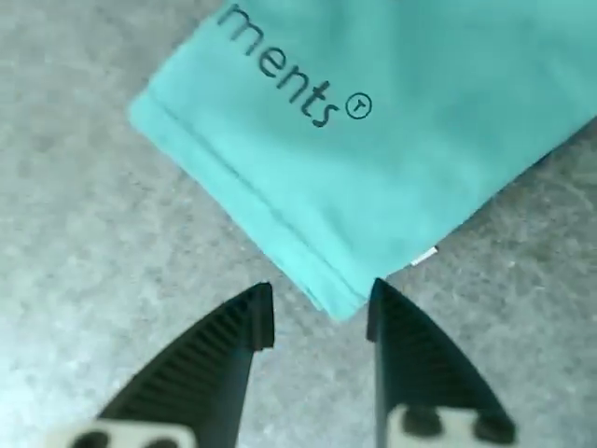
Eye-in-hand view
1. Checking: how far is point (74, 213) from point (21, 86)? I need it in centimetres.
Approximately 7.4 cm
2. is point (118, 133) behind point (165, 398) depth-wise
Yep
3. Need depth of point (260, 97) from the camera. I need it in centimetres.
Approximately 20.3 cm
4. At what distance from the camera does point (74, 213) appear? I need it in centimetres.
Approximately 24.4 cm
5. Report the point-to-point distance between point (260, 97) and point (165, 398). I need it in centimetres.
Approximately 15.2 cm
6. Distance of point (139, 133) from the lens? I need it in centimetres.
Approximately 22.2 cm
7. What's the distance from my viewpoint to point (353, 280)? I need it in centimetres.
Approximately 21.0 cm
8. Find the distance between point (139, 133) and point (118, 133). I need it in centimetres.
Approximately 1.3 cm
